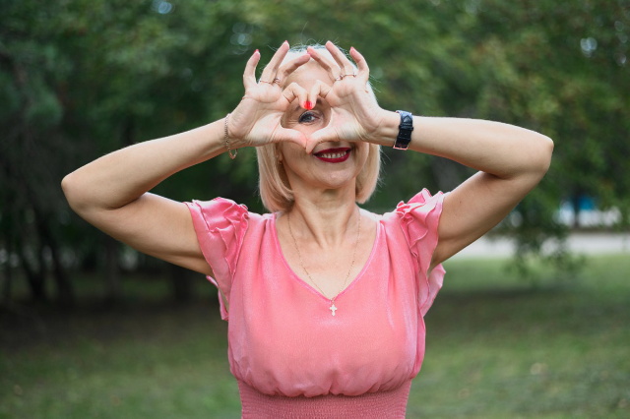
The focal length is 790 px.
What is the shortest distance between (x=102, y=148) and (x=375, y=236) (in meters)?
9.22

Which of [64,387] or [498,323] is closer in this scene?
[64,387]

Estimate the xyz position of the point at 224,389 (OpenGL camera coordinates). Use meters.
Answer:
(-0.96, -1.92, -8.41)

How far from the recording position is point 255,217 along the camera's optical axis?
241cm

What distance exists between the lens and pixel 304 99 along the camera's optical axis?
2.14 meters

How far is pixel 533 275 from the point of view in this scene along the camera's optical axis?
16312 mm

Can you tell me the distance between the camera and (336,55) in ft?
6.98

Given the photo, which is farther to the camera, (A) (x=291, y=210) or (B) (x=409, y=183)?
(B) (x=409, y=183)

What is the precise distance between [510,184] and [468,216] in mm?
153

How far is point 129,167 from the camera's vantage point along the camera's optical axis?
2162mm

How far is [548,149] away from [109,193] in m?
1.21

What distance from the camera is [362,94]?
2094 millimetres

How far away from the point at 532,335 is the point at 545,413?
161 inches

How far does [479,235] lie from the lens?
2324 millimetres

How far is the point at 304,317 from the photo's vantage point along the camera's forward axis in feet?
7.09

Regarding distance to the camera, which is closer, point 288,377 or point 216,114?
point 288,377

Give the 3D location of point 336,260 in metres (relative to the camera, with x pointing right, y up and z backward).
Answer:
(0.06, -0.15, -2.29)

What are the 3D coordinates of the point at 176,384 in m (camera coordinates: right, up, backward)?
(-1.54, -1.94, -8.78)

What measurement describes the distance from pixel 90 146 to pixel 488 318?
6625 mm

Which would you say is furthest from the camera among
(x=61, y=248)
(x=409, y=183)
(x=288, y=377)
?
(x=61, y=248)

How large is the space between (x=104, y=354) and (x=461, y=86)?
598cm

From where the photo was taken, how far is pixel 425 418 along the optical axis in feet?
21.8

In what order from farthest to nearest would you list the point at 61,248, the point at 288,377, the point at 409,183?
the point at 61,248 → the point at 409,183 → the point at 288,377
